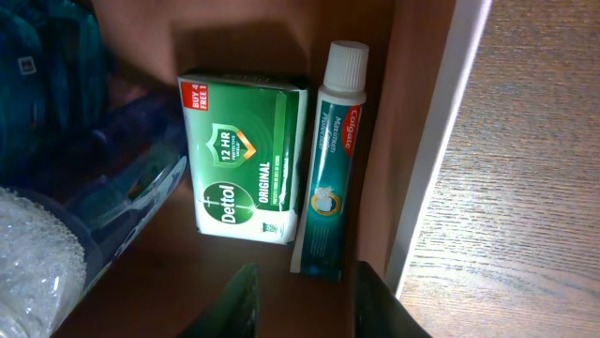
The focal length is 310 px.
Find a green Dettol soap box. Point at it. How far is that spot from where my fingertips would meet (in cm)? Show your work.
Where the fingertips would meet: pixel (296, 279), depth ≈ 9.5 cm
Green Dettol soap box: pixel (245, 111), depth ≈ 13.1 cm
Ahead = object depth - fingertip depth = 13.1 - 9.5 = 3.6 cm
Right of the fingertips ≈ -2.2 cm
Down from the fingertips ≈ -5.9 cm
Straight-line distance = √(ahead² + right² + down²) = √(3.6² + (-2.2)² + (-5.9)²) = 7.3 cm
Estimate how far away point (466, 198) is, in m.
0.17
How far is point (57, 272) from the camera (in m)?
0.09
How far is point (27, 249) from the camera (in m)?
0.08
